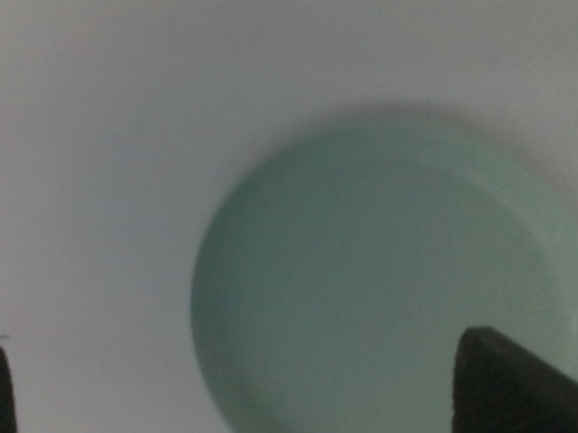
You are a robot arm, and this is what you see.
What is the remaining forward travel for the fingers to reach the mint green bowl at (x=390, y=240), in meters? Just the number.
0.218
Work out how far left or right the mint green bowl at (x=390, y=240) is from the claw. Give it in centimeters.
8.3 right
